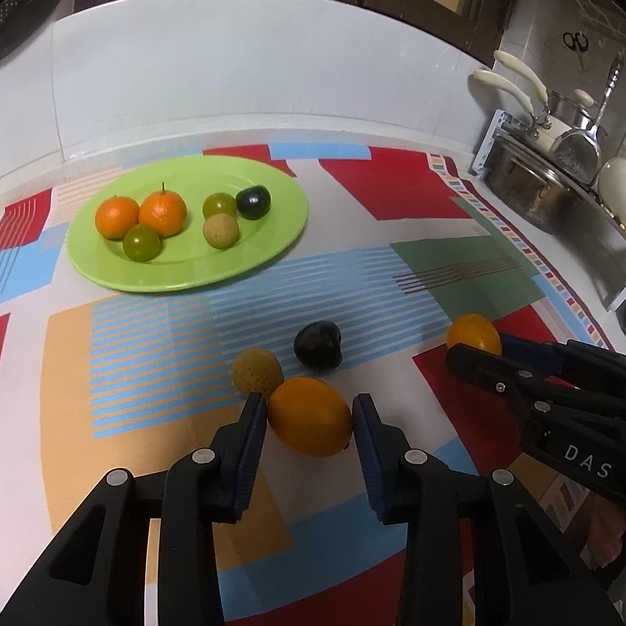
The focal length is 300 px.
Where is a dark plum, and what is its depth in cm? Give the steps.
Pixel: (318, 344)
Opposite edges: (316, 321), (319, 372)
Apparent span = sqrt((319 - 316)^2 + (372 - 321)^2) = 51 px
Real span: about 2.8 cm
Distance = focal length * real span / apparent span = 300 * 2.8 / 51 = 16.5 cm
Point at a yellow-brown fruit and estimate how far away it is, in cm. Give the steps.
Pixel: (258, 370)
Opposite edges: (240, 392), (273, 354)
Apparent span = sqrt((273 - 240)^2 + (392 - 354)^2) = 50 px
Real span: about 2.5 cm
Distance = focal length * real span / apparent span = 300 * 2.5 / 50 = 15.0 cm
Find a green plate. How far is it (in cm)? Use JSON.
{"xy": [264, 239], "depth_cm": 21.3}
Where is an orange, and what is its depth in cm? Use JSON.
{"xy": [310, 416], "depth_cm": 11.0}
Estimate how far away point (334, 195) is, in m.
0.303
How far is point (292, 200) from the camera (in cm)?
24.9
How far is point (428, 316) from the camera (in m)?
0.212
